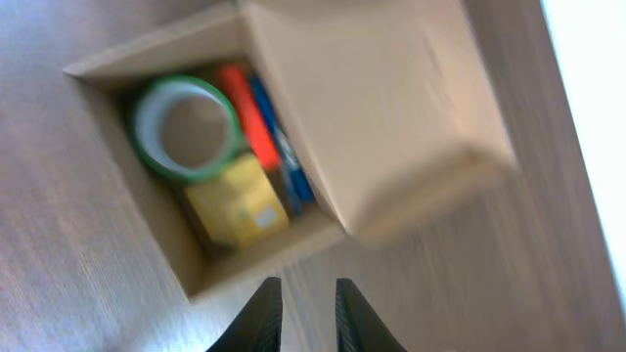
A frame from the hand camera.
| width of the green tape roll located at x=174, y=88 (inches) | 4 |
